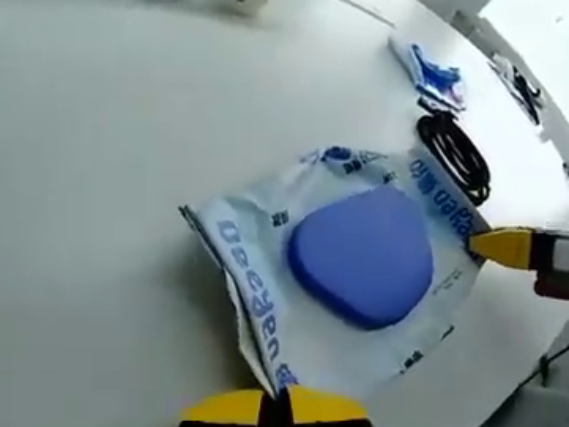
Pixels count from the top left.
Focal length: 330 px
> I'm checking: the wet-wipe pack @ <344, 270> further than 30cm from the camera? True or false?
False.
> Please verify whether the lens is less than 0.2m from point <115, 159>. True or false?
True.
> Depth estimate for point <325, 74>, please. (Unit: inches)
~10.8in.
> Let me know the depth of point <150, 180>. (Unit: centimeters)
~14.6cm.
